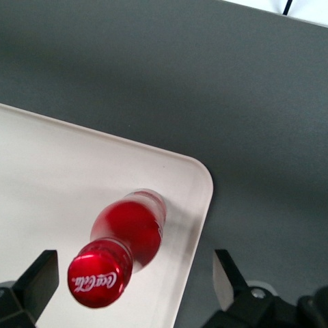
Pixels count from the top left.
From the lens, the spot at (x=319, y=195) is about 30cm away.
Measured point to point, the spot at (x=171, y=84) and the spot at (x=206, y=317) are 27cm apart.
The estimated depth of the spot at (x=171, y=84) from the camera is 30cm.
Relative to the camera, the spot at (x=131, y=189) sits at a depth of 30cm.
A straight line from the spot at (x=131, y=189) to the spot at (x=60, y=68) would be 17cm long.
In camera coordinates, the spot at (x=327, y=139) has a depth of 30cm.
